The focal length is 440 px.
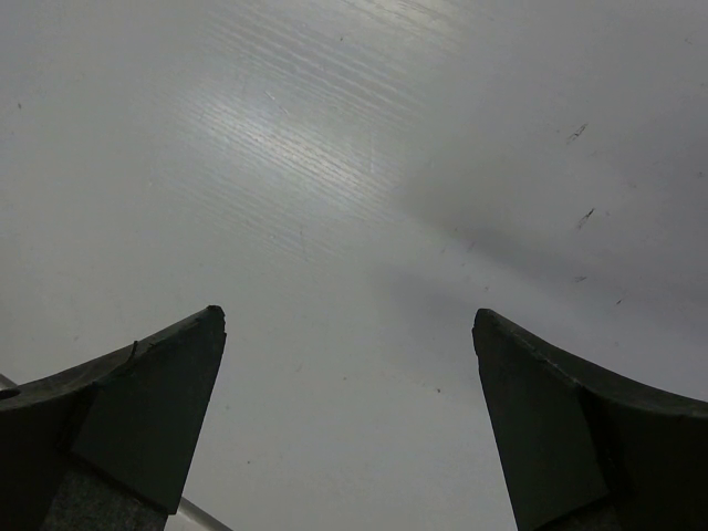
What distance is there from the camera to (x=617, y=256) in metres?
0.19

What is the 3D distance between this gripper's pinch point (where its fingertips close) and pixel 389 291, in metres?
0.09

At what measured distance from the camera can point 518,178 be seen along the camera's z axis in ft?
0.63

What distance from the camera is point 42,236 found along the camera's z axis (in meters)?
0.32

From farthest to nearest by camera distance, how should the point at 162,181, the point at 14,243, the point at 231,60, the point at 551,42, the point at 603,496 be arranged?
the point at 14,243
the point at 162,181
the point at 231,60
the point at 551,42
the point at 603,496

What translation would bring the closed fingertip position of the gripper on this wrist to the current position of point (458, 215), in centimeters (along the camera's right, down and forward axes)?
(5.1, -4.1, 5.8)

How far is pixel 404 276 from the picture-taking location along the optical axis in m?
0.23

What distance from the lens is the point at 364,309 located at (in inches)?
9.65

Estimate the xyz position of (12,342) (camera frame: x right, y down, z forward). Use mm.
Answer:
(-318, 72, 390)

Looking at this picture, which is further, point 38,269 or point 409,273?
point 38,269

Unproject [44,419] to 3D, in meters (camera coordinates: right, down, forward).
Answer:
(-0.050, 0.024, 0.067)

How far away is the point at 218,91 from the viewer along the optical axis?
0.743ft

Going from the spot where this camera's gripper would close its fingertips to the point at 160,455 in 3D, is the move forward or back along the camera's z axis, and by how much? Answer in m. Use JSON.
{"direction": "back", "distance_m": 0.045}

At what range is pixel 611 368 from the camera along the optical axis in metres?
0.21

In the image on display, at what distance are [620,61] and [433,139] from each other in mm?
77

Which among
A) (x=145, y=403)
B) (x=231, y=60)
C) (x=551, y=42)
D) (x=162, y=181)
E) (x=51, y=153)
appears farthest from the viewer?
(x=51, y=153)

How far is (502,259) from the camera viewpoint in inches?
8.18

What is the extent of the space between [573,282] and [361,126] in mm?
123

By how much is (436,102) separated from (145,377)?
15.8 centimetres

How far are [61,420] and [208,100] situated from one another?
199 millimetres

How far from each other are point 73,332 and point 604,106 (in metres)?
0.40

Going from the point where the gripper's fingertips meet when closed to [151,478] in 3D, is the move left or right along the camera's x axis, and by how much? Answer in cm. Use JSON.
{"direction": "left", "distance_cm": 4.4}

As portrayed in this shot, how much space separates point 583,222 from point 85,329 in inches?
14.18

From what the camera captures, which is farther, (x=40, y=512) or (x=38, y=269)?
(x=38, y=269)

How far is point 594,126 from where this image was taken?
0.17m

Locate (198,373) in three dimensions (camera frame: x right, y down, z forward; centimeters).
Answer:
(-4.8, 3.2, 12.7)

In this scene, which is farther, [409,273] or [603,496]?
[409,273]
